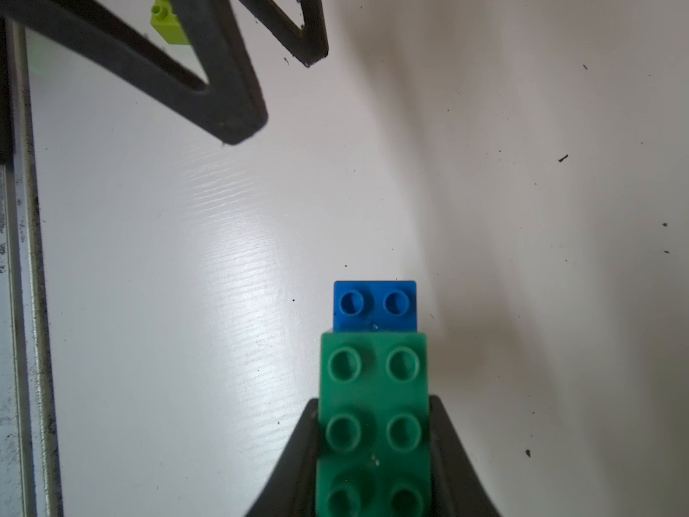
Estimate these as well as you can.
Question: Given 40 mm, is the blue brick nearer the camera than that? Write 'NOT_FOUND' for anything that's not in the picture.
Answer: no

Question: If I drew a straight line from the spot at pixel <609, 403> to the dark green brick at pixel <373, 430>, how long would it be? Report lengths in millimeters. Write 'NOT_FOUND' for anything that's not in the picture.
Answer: 196 mm

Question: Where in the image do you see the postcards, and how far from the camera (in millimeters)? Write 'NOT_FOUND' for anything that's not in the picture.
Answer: NOT_FOUND

